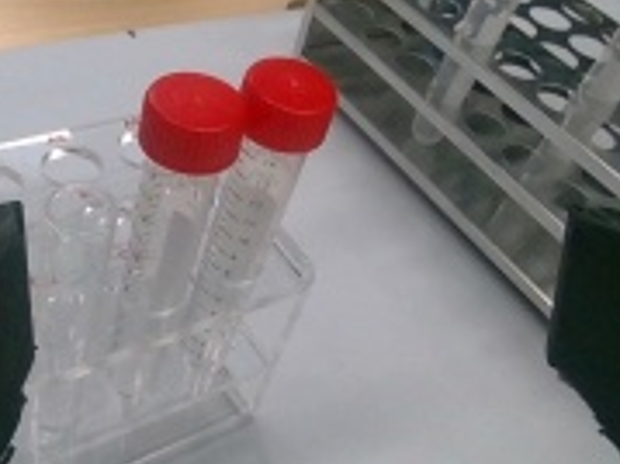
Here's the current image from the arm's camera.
The range from the camera to the spot at <133, 150> is 22 centimeters.
The range from the camera to the spot at <548, 427> is 28 centimeters.
The range from the camera to the spot at <244, 268> is 19 centimeters.
